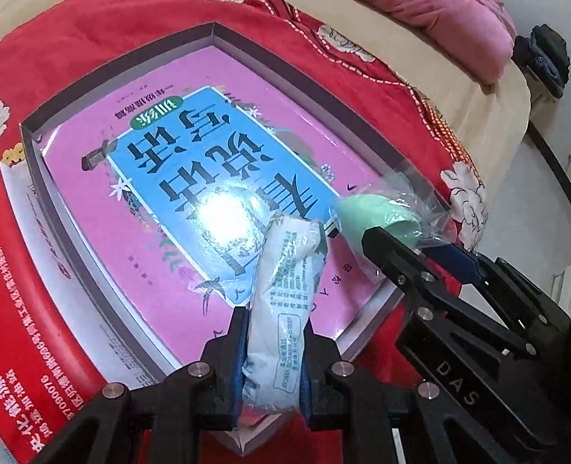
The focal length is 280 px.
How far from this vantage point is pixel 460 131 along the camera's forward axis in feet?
0.994

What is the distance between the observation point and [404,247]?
13.4 centimetres

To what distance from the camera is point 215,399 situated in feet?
0.221

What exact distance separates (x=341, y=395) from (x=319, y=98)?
0.229 meters

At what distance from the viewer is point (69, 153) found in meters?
0.177

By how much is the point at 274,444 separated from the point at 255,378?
10.4cm

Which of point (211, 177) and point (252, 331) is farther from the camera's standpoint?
point (211, 177)

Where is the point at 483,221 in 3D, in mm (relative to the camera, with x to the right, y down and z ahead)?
(230, -14, 269)

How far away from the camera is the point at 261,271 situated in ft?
0.324

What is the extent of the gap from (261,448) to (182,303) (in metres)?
0.106

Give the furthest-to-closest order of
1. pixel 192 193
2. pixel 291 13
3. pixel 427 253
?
1. pixel 291 13
2. pixel 192 193
3. pixel 427 253

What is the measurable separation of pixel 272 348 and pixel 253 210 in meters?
0.123

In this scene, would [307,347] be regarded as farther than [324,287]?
No

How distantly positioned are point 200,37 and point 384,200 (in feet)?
0.844

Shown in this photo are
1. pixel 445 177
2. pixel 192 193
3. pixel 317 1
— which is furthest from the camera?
pixel 317 1

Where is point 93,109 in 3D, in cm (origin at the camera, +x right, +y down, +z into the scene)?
(-17.3, -11.4, 19.6)

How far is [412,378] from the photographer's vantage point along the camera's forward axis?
0.600 feet

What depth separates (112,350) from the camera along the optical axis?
98 millimetres

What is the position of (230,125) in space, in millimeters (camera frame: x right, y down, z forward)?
(-45, -89, 219)

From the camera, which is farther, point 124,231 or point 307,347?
point 124,231

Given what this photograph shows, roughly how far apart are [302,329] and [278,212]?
0.118 metres

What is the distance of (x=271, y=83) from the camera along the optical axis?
0.817 feet

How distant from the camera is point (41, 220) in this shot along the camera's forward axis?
0.117 m
